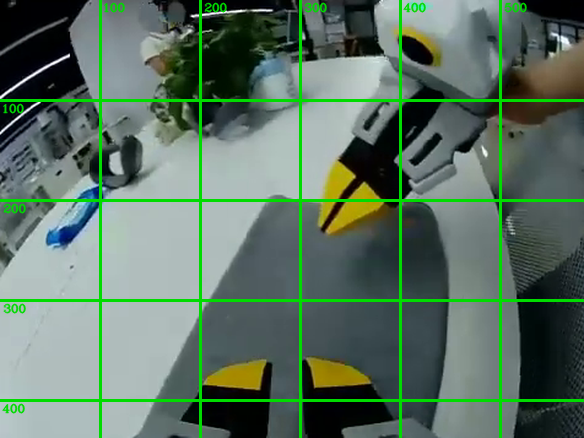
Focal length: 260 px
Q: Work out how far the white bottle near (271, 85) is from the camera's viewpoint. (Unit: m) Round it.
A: Roughly 0.57 metres.
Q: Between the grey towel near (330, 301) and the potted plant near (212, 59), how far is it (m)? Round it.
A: They're about 0.57 metres apart.
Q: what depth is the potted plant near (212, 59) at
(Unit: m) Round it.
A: Roughly 0.50 metres from the viewpoint.
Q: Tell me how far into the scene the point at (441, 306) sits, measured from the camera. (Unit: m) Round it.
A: The point at (441, 306) sits about 0.17 metres away.
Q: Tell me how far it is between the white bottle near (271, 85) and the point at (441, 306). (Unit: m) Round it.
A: Somewhere around 0.59 metres.
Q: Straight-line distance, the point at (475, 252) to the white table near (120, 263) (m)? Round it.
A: About 0.42 metres.
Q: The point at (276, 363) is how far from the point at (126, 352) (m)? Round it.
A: Roughly 0.16 metres in a straight line.
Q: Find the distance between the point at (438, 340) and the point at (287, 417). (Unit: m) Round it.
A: The distance is about 0.12 metres.
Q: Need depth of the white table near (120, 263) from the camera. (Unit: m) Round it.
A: The white table near (120, 263) sits about 0.30 metres away.
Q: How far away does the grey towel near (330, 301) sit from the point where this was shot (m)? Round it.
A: It's about 0.19 metres away.
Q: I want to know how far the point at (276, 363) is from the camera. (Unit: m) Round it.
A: The depth is 0.16 metres.
